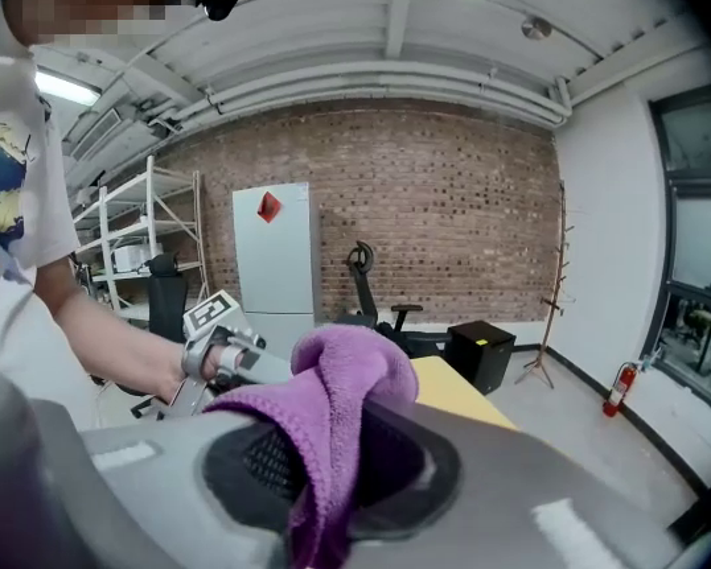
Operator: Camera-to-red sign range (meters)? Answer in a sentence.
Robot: The camera depth at the red sign is 1.10 meters.
